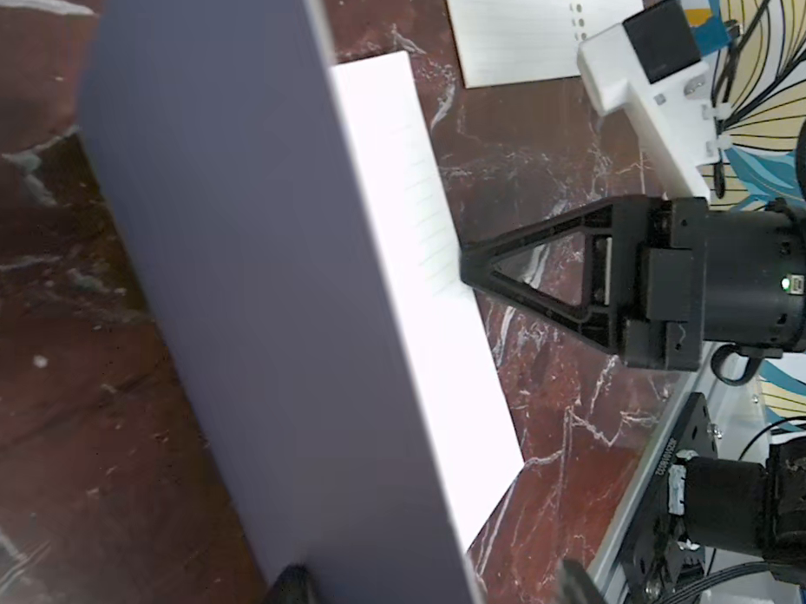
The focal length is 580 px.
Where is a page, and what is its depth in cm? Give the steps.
Location: (452, 366)
Opposite edges: (367, 59), (493, 508)
Size in pixels = √((493 - 367)² + (508 - 59)²) = 466 px
Real size ≈ 21.4 cm
Depth = focal length · real size / size in pixels = 580 · 21.4 / 466 = 26.6 cm
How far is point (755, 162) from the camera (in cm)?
64.8
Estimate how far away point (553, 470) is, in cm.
34.7
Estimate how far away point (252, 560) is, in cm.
19.7
